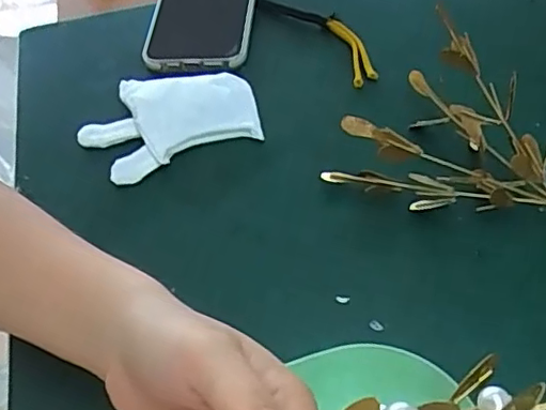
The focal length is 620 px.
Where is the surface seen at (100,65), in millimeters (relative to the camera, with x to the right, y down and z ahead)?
(-135, -109, 490)

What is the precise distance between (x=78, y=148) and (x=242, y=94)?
0.393 ft

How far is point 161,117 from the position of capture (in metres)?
0.434

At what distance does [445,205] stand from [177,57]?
0.747 ft

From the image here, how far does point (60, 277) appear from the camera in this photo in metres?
0.303

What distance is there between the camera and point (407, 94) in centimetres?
43.5

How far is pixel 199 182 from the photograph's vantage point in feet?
1.371

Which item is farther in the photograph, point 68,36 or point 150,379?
point 68,36

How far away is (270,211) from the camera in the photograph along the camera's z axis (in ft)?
1.322

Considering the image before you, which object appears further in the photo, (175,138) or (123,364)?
(175,138)

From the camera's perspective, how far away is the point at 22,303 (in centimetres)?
30.7

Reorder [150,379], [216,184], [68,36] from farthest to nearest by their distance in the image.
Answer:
[68,36] > [216,184] > [150,379]

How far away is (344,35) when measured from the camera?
484 mm

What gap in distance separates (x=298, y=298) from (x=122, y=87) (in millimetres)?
200

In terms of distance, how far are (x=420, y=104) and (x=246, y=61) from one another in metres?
0.137

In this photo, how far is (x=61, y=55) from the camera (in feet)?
1.648

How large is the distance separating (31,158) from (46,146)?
0.014 metres

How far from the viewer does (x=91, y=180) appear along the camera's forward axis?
41.9 centimetres

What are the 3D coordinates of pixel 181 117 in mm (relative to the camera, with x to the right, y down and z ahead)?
(-64, -61, 434)

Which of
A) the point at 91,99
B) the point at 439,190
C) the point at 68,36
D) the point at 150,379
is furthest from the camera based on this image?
the point at 68,36

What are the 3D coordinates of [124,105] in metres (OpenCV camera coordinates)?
(-0.106, -0.071, 0.445)

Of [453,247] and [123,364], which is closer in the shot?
[123,364]

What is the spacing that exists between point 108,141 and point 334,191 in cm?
16.1
